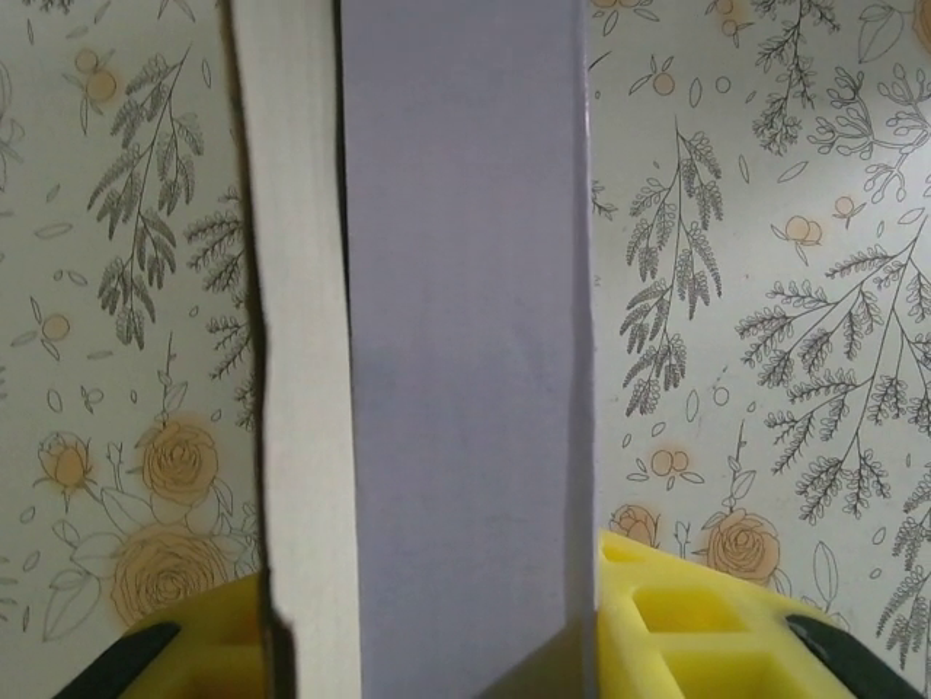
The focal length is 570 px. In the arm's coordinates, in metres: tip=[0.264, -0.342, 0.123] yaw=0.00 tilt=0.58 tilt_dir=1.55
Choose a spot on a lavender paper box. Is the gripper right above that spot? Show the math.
Lavender paper box: at (466, 350)
Going straight down, the gripper lands at: (481, 558)
Offset right in the picture ≈ -0.001 m
Offset up in the picture ≈ 0.029 m
Picture right, in the arm's axes = (cos(yaw), sin(yaw)) = (cos(0.00), sin(0.00)) = (1.000, 0.000)
Picture up, in the arm's axes = (-sin(yaw), cos(yaw)) = (0.000, 1.000)
Move = offset right × picture right + offset up × picture up = -0.001 × (1.000, 0.000) + 0.029 × (0.000, 1.000) = (-0.001, 0.029) m
Goal = tip + move = (0.264, -0.342) + (-0.001, 0.029) = (0.263, -0.313) m
Length of the move = √((-0.001)² + 0.029²) = 0.029 m
Lined up (within 0.02 m)? 0.029 ≥ 0.02, so no
